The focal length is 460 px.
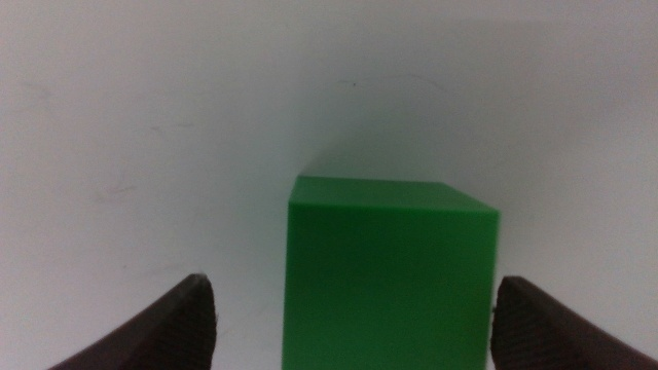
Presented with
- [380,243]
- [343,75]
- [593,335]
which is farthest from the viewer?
[343,75]

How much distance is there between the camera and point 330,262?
4.42 inches

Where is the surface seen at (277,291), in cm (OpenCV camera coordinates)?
(-1.9, 4.0, 17.2)

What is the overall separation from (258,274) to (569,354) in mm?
114

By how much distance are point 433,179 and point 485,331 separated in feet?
0.190

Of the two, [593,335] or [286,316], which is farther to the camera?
[286,316]

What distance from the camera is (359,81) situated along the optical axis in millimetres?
157

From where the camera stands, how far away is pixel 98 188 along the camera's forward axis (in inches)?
6.57

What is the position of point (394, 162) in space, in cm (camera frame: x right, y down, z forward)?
(2.3, -0.7, 16.2)

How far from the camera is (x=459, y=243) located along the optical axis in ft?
0.378

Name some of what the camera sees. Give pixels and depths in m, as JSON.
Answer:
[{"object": "green cube", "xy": [391, 272], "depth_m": 0.113}]

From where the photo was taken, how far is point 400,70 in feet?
0.511

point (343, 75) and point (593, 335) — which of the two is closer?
point (593, 335)

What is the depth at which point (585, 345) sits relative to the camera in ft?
0.273

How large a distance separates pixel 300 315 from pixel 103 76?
109mm

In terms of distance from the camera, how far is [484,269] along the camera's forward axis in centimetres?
12.0

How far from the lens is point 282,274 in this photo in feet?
0.560

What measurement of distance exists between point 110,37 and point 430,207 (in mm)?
121
